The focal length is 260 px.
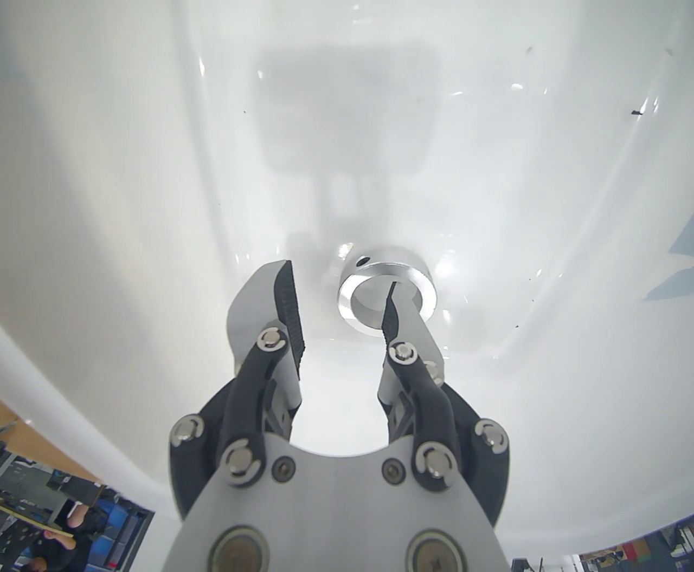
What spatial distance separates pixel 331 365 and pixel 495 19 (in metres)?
0.190

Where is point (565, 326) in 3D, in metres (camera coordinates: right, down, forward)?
(0.136, 0.022, 0.148)

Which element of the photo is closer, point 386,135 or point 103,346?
point 386,135

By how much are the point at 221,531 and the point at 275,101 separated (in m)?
0.131

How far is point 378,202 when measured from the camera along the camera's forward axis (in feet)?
0.384

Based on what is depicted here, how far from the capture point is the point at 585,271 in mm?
126

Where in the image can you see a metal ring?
(358,290)

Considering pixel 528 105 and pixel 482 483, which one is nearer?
pixel 482 483

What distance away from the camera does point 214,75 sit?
95 millimetres

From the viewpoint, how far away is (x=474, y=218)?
117 millimetres

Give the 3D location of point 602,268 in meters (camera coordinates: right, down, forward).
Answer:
(0.136, -0.011, 0.125)

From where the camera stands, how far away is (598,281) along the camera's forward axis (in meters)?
0.129

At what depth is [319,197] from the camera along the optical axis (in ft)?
0.388

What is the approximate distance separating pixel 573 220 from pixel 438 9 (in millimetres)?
102

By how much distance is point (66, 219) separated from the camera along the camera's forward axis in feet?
0.415

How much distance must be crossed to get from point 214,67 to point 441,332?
0.170 metres

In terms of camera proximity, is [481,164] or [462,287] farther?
[462,287]

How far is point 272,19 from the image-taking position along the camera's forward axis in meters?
0.084

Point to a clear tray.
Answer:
[488, 162]
